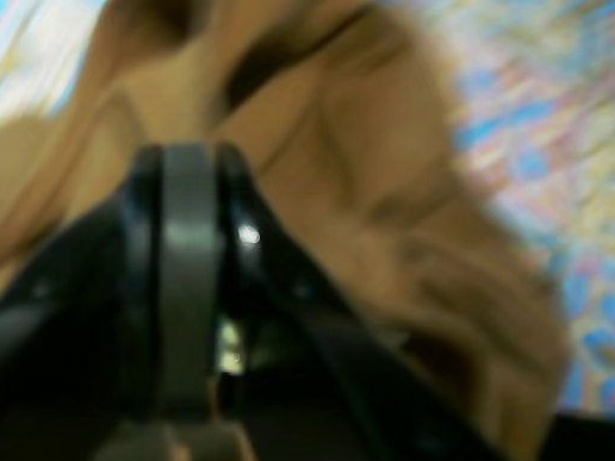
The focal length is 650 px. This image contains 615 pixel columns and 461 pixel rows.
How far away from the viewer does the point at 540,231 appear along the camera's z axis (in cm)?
31.8

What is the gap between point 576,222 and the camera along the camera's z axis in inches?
12.84

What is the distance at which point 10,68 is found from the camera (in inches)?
9.42

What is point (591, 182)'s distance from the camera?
338 millimetres
